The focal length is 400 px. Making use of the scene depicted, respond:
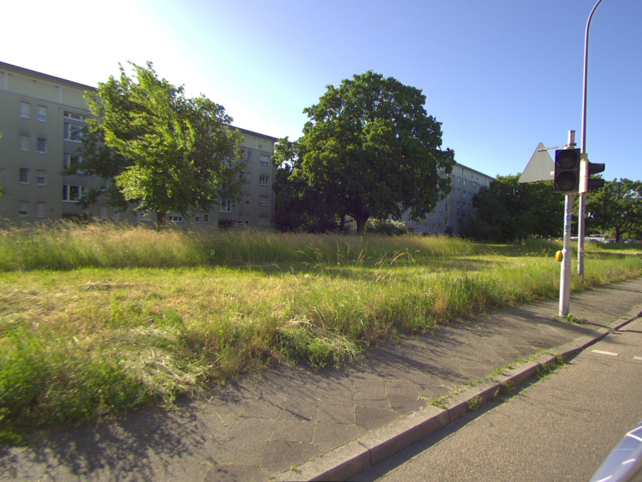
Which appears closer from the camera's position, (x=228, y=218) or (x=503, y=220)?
(x=228, y=218)

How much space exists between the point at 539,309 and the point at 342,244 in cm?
1006

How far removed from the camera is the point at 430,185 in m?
40.1

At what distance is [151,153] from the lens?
15276 mm

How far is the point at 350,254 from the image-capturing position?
16581 mm

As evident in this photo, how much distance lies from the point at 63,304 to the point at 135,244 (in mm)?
6198

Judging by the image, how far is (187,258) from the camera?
38.9ft

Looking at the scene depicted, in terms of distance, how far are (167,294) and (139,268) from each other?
12.7ft

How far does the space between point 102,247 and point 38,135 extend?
3072cm

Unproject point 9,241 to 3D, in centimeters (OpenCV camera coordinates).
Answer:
(-746, 1, 951)

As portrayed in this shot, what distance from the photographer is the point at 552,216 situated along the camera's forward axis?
79.5 metres

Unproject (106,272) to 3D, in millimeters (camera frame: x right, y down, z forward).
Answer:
(-4787, 675, 8885)

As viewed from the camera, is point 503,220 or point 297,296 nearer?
point 297,296

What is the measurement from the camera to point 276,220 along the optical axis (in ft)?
163

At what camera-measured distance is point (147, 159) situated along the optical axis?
48.1 feet

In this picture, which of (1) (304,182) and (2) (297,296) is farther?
(1) (304,182)

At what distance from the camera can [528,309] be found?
307 inches

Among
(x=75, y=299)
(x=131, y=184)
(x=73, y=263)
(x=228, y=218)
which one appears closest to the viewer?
(x=75, y=299)

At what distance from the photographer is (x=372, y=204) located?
31606 millimetres

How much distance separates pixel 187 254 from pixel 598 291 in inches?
449

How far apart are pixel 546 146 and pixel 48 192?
38981mm

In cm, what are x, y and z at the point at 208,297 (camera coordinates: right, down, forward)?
(-186, 90, 659)

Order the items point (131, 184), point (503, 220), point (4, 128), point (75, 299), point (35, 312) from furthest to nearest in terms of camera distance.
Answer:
point (503, 220), point (4, 128), point (131, 184), point (75, 299), point (35, 312)
